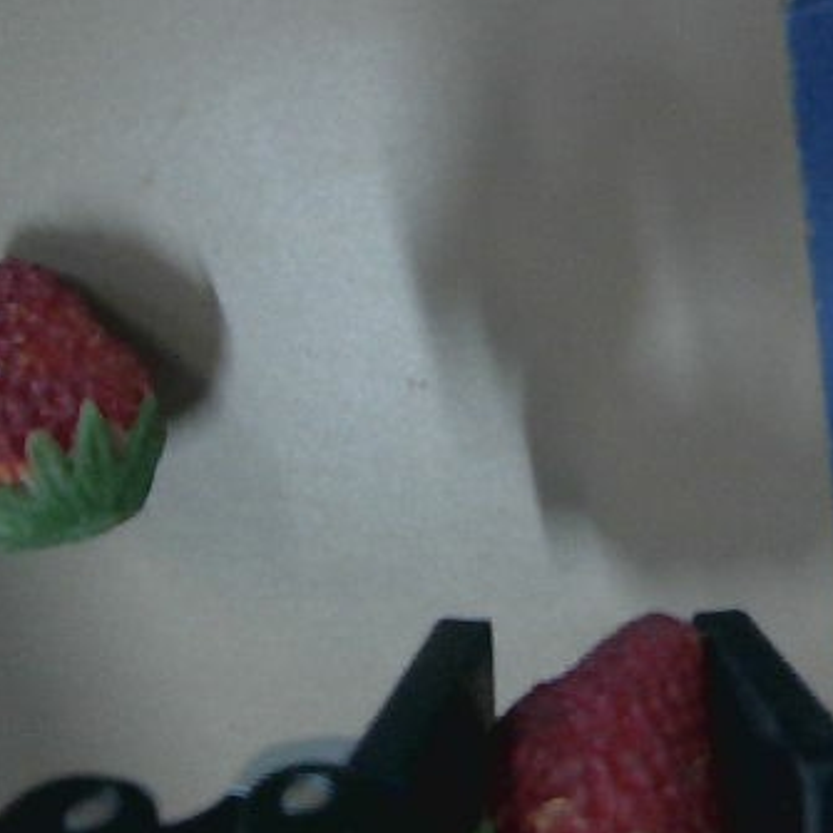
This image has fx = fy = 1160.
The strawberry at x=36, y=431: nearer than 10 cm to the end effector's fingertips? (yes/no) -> Yes
